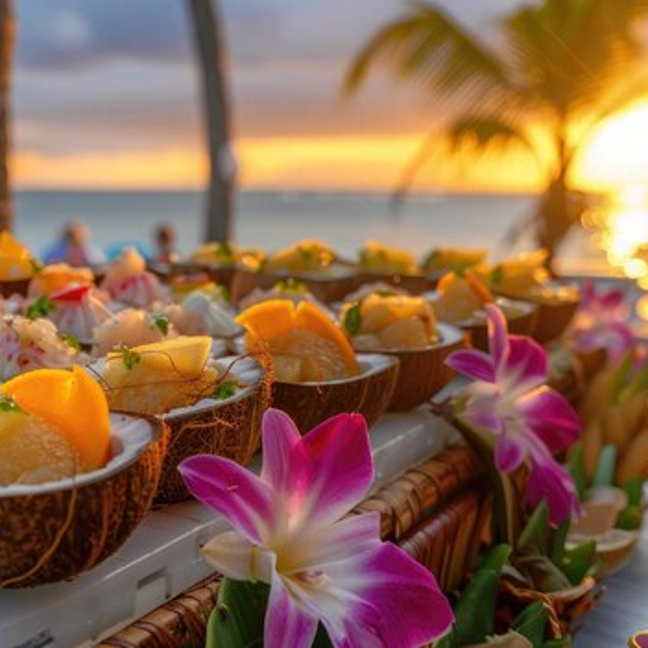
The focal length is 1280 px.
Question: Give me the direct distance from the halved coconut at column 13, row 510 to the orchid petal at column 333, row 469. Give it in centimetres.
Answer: 11.5 cm

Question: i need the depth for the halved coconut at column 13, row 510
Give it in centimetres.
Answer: 45.1 cm

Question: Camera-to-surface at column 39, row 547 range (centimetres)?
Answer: 45.8 cm

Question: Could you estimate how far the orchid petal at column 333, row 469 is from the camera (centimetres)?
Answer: 46.8 cm

